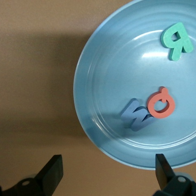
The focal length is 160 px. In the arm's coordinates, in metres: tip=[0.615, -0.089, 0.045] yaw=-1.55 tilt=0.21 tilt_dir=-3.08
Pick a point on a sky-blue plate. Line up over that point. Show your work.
Sky-blue plate: at (110, 61)
Spot straight below the gripper: (110, 137)
Offset right in the image ≈ 0.003 m
Offset up in the image ≈ 0.092 m
Image right, in the arm's axes = (cos(yaw), sin(yaw)) = (cos(-1.55), sin(-1.55)) = (0.021, -1.000)
Image up, in the arm's axes = (-sin(yaw), cos(yaw)) = (1.000, 0.021)
Move = offset right * image right + offset up * image up = 0.003 * (0.021, -1.000) + 0.092 * (1.000, 0.021) = (0.092, -0.001) m
Goal = tip + move = (0.615, -0.089) + (0.092, -0.001) = (0.707, -0.090) m
Length of the move = sqrt(0.092^2 + (-0.001)^2) = 0.092 m
Lined up to begin with (within 0.02 m)? 0.092 >= 0.02, so no
